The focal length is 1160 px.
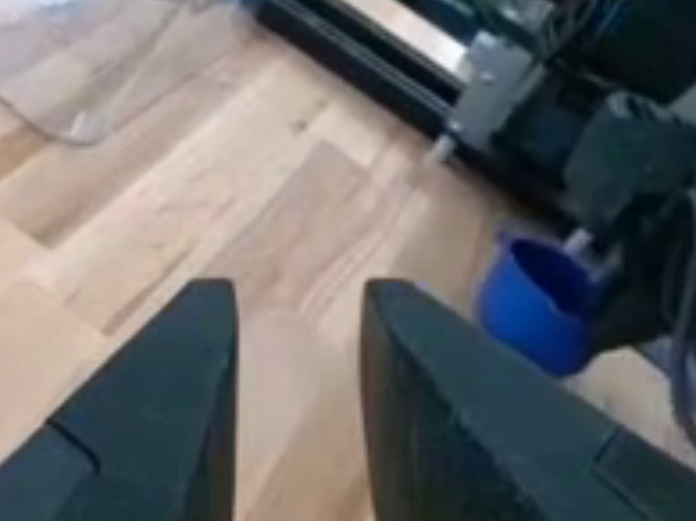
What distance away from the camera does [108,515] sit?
0.063 meters

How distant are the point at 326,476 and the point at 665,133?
219mm

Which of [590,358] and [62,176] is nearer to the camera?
[62,176]

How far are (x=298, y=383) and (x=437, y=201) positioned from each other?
0.773ft

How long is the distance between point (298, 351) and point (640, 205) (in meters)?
0.171

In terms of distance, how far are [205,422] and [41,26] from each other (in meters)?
0.503

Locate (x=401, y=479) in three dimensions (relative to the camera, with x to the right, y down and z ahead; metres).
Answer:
(0.004, 0.017, 0.093)

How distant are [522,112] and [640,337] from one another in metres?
0.242

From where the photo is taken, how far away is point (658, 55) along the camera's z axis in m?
0.724

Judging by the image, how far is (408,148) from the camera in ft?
2.563

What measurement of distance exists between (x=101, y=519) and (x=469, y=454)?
2.6cm

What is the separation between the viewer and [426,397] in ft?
0.281

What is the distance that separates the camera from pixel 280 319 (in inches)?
22.51

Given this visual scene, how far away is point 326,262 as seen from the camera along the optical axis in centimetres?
62.9

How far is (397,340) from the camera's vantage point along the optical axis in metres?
0.093

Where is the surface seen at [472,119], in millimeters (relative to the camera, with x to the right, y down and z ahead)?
(82, -97, 796)

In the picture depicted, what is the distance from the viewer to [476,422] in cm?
7.9

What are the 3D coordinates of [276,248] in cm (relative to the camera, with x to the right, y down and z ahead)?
(-3.9, -0.7, 61.6)

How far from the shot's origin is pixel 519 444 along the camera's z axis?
7.6cm
